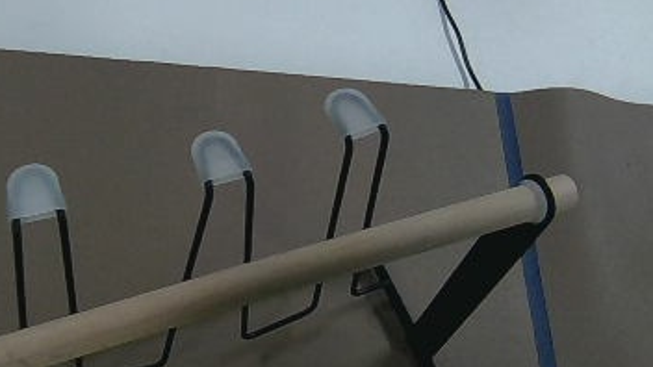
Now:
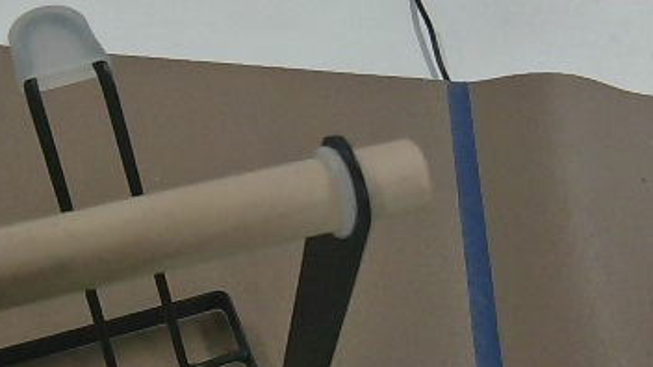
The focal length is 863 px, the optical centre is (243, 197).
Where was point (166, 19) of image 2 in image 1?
[254, 26]
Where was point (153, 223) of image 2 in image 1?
[458, 221]
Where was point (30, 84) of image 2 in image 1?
[349, 138]
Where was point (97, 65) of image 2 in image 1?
[380, 126]
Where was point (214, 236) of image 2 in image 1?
[483, 227]
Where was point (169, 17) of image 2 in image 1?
[256, 24]
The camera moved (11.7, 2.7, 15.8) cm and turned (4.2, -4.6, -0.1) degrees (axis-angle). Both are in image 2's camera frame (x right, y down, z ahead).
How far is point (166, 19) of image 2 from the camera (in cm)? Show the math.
Same point in image 1: (254, 26)
Lens distortion: small
With the camera's turn undone = (254, 26) rotated by (-4.2, 4.6, 0.1) degrees = (323, 90)
Parallax in x = 323 − 166 = 157 px
Pixels from centre = 323 − 243 = 80 px
Depth = (focal length × move right − pixels from centre × move ahead) ÷ parallax = (863 × 11.7 − 80 × 15.8) ÷ 157 = (10097.1 − 1264) ÷ 157 = 8833.1 ÷ 157 = 56.3 cm
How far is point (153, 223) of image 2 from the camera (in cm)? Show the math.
Same point in image 1: (458, 221)
Lens distortion: small
With the camera's turn undone = (458, 221) rotated by (-4.2, 4.6, 0.1) degrees = (534, 286)
Parallax in x = 534 − 153 = 381 px
Pixels from centre = 534 − 243 = 291 px
Depth = (focal length × move right − pixels from centre × move ahead) ÷ parallax = (863 × 11.7 − 291 × 15.8) ÷ 381 = (10097.1 − 4597.8) ÷ 381 = 5499.3 ÷ 381 = 14.4 cm
